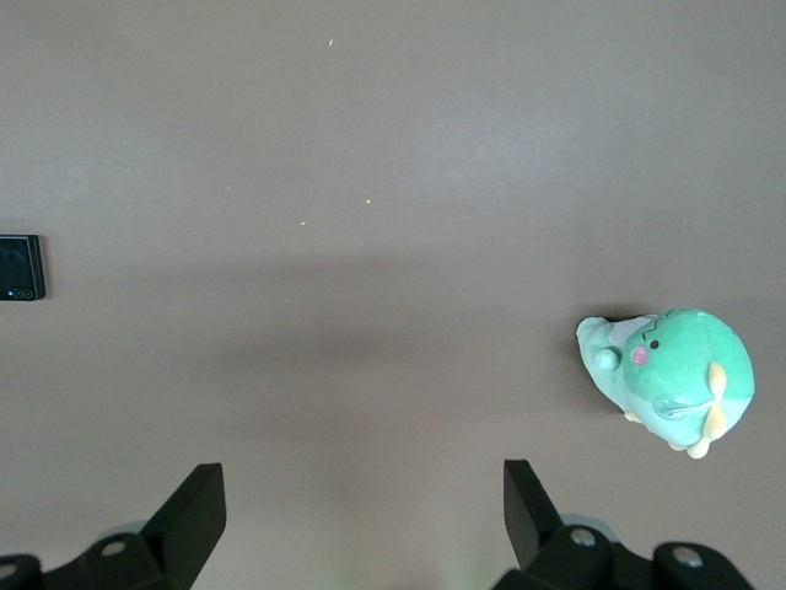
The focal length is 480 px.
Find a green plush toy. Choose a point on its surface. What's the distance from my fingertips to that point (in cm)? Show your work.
Where the fingertips would meet: pixel (364, 470), depth ≈ 16.4 cm
Green plush toy: pixel (668, 377), depth ≈ 40.9 cm
Ahead = object depth - fingertip depth = 40.9 - 16.4 = 24.5 cm
Right of the fingertips ≈ 24.7 cm
Down from the fingertips ≈ 1.0 cm
Total distance = √(ahead² + right² + down²) = √(24.5² + 24.7² + 1.0²) = 34.8 cm
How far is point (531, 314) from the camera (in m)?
0.572
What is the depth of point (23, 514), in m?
0.688
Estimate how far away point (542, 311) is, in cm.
57.0
